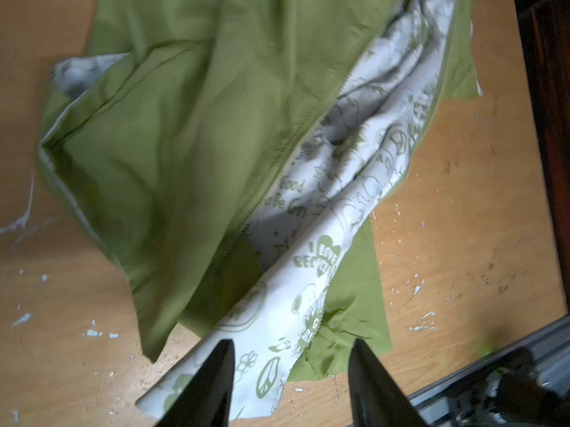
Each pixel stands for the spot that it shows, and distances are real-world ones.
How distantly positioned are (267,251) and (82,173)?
158mm

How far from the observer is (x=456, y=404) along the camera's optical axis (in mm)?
323

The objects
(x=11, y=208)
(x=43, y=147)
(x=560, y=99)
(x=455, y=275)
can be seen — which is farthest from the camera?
(x=560, y=99)

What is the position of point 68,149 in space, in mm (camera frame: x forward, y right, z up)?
(182, -160, 44)

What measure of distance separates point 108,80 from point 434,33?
1.176ft

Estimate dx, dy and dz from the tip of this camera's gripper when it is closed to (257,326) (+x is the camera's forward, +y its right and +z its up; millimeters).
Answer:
(64, -19, -18)

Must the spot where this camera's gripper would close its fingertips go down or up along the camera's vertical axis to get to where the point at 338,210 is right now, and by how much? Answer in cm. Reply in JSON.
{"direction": "up", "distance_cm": 5.4}

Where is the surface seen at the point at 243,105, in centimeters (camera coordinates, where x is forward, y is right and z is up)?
(19.5, -3.3, 8.1)

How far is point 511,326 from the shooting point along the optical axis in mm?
397

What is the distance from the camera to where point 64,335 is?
0.654ft

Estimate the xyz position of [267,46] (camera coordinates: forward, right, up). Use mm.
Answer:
(218, -16, 141)

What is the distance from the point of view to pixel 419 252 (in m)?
0.34

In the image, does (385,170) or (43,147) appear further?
(385,170)

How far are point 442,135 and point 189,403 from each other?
0.45 m

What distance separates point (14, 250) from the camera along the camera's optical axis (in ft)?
0.64

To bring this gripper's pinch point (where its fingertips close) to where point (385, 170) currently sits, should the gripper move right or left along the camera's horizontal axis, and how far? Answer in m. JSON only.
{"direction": "right", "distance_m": 0.096}

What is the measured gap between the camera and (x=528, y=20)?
51.7cm

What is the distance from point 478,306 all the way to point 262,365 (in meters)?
0.39

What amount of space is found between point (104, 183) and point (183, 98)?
0.09 metres

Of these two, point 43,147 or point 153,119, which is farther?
point 153,119

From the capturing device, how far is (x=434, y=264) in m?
0.35

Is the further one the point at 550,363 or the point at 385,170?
the point at 550,363

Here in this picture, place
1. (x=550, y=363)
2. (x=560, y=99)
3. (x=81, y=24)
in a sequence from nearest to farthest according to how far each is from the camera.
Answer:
(x=81, y=24) → (x=550, y=363) → (x=560, y=99)

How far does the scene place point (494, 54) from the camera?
45.1 centimetres

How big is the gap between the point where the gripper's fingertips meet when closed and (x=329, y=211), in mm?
124

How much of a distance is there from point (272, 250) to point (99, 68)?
0.674ft

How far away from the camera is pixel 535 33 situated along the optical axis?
1.667ft
